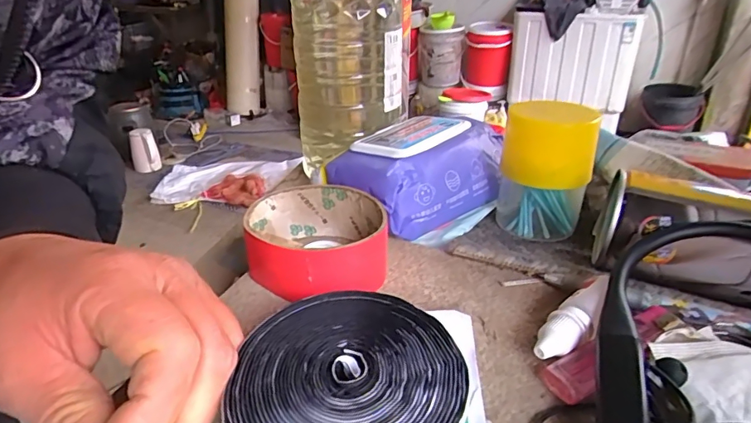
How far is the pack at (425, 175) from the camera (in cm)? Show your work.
Edge pixels: (325, 180), (499, 180)
Real size: about 13.5 cm
Size in the image = 499 - 325 = 174 px
Focal length: about 480 px
Depth = focal length * real size / size in the image = 480 * 13.5 / 174 = 37.2 cm
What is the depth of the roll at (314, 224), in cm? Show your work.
Edge pixels: (244, 242), (388, 242)
Real size: about 8.7 cm
Size in the image = 388 - 244 = 144 px
Depth = focal length * real size / size in the image = 480 * 8.7 / 144 = 29.0 cm
